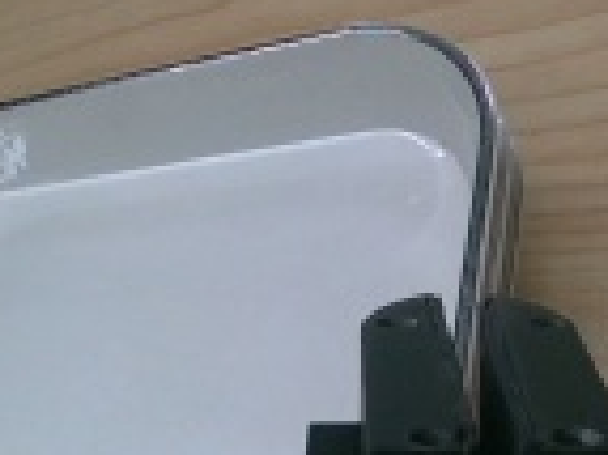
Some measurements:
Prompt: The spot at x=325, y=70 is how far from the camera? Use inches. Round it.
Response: 7 in from the camera.

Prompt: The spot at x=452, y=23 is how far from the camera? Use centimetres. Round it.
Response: 20 cm, roughly.

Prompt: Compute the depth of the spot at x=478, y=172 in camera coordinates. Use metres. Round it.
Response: 0.12 m, roughly.

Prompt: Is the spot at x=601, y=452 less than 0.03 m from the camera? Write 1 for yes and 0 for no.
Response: 0

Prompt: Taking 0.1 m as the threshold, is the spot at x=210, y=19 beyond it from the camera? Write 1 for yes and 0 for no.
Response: 1

